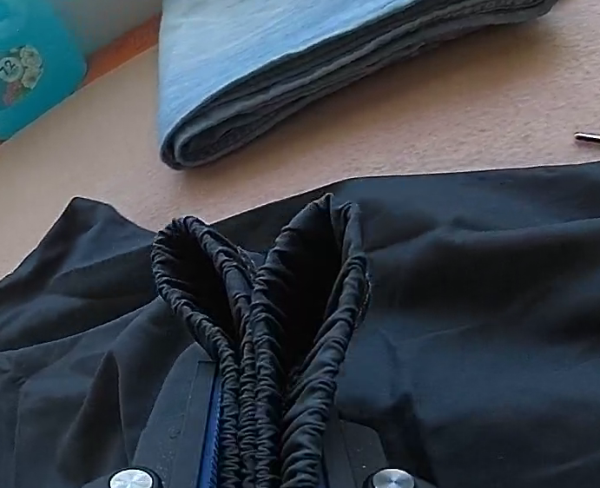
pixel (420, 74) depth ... 27.6 cm.
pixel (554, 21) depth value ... 25.8 cm.
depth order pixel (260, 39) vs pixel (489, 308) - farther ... Pixel (260, 39).
